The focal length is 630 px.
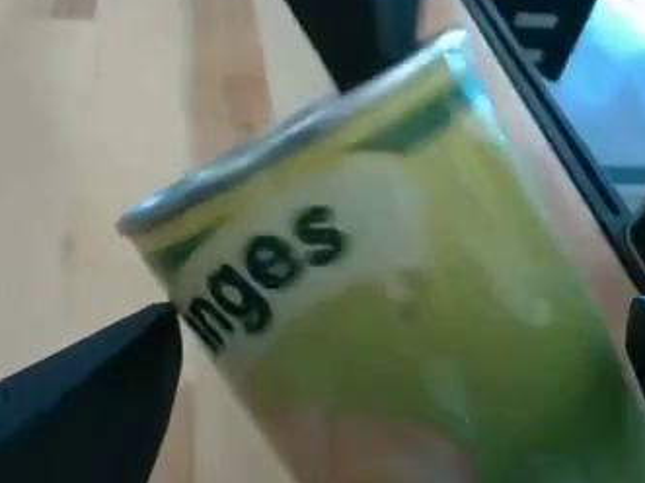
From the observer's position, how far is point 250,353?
0.299ft

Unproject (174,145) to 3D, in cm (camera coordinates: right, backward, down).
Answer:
(-6.7, -28.7, -4.4)

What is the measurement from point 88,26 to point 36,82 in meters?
0.06

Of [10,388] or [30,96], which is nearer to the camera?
[10,388]

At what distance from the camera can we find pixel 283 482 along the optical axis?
0.641ft

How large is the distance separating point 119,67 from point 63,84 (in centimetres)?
3.0

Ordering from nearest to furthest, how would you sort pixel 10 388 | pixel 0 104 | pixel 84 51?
1. pixel 10 388
2. pixel 0 104
3. pixel 84 51

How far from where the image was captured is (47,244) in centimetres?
24.3

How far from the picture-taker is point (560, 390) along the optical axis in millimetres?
93

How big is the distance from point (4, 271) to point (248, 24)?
0.20 m

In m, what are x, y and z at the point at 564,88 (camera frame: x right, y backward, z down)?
(0.756, -1.923, -0.478)

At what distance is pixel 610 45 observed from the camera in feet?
7.07

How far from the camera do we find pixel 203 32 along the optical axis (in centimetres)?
35.1

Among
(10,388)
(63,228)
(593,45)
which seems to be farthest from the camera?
(593,45)

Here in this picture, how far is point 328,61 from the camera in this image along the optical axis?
0.424 ft

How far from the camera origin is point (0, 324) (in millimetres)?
219

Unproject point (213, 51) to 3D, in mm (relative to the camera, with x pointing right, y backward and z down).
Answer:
(-58, -339, -102)

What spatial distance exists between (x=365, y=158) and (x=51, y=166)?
0.23 metres

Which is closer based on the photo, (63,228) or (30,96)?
(63,228)

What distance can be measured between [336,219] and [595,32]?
2459 millimetres

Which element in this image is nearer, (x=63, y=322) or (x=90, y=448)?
(x=90, y=448)

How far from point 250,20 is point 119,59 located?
0.08 meters

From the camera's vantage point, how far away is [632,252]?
261mm
